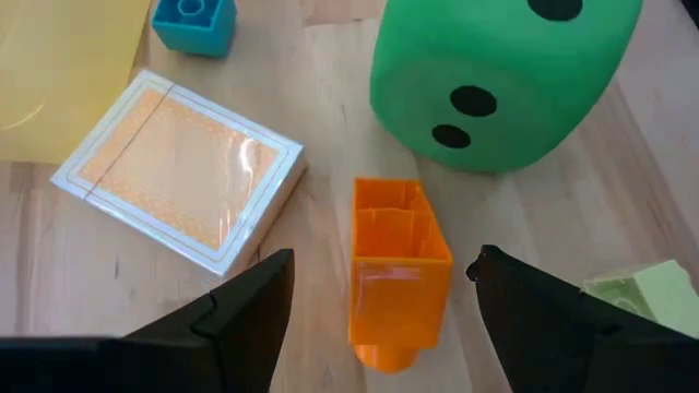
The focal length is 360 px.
Question: Measuring horizontal pixel position from the image's left edge, is the orange block @ (395,268) nearer to that edge than the green die @ (502,71)?
1: yes
2: no
Answer: 1

Question: To make space for a caption beside the orange block @ (395,268), away from the green die @ (502,71), should the image be padded on the left or right edge?
1: right
2: left
Answer: 2

